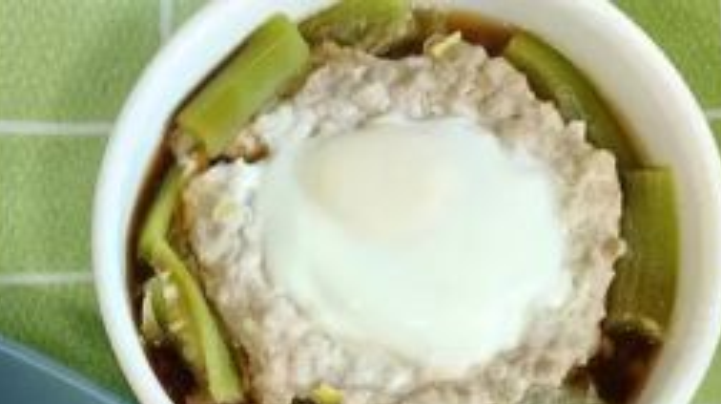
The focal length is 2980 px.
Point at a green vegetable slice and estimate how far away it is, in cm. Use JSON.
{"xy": [648, 253], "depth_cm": 58.7}
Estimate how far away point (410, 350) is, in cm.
57.5
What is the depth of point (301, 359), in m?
0.58
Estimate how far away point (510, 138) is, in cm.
57.9
